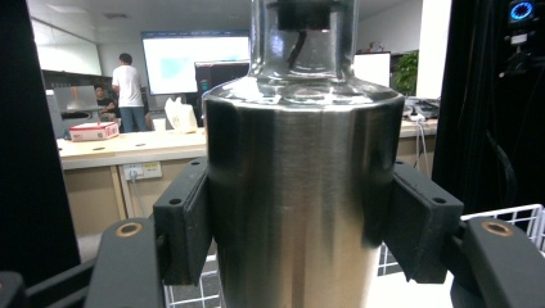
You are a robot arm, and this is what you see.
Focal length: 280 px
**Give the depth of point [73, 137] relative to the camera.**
155.1 cm

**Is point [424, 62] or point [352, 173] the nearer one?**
Point [352, 173]

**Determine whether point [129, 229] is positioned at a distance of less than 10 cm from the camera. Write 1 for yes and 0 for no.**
1

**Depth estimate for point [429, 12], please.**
217.1 cm

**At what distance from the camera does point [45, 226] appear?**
85.7 cm

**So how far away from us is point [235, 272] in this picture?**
8.0 cm

